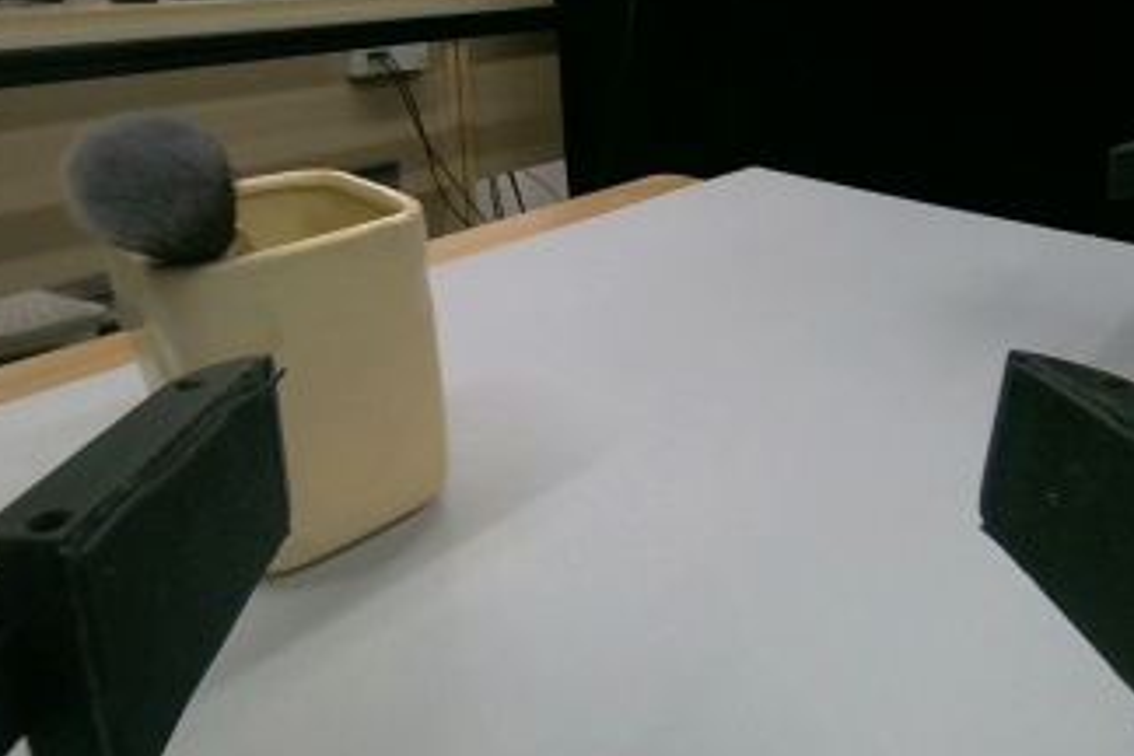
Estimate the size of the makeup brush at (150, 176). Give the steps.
Physical size ≈ 3.3 cm
Edges: (150, 113), (150, 257)
Size in pixels = 257 - 113 = 144 px
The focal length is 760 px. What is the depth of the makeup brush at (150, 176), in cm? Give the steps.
Depth = focal length × physical size / size in pixels = 760 × 3.3 / 144 = 17.4 cm
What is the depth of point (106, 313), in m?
1.759
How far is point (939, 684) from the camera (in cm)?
20.1
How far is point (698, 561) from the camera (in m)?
0.245
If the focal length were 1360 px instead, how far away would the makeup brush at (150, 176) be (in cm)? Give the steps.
Depth = focal length × physical size / size in pixels = 1360 × 3.3 / 144 = 31.2 cm
